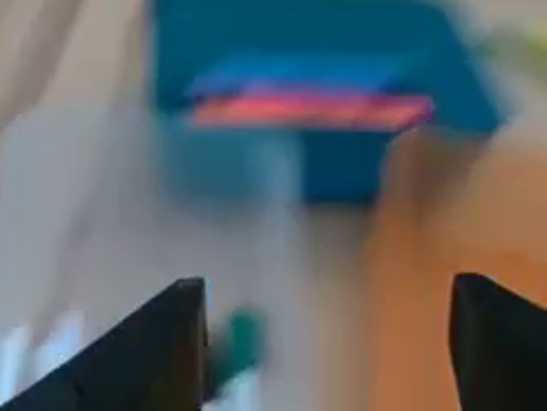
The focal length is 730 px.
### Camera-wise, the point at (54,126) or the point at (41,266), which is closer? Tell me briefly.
Should be the point at (41,266).

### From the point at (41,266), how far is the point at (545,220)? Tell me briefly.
About 253 mm apart.

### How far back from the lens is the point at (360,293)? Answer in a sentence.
Its depth is about 362 mm.

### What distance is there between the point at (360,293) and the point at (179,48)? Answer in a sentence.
I'd say 185 mm.

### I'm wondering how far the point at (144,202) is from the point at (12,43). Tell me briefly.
Just about 158 mm.

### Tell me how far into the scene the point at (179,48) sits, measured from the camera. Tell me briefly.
About 433 mm.

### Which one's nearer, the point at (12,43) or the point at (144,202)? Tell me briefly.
Going with the point at (144,202).

